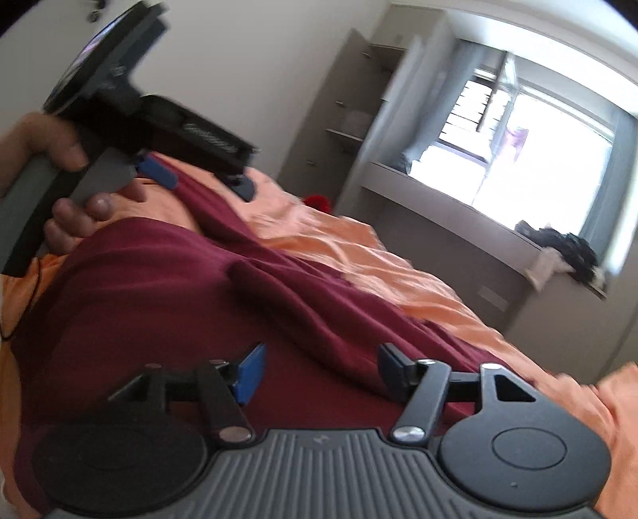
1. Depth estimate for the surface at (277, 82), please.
1.70 metres
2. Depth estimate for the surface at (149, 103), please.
0.14 metres
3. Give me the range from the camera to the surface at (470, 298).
2.10 metres
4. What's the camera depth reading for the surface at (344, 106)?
2.20 metres
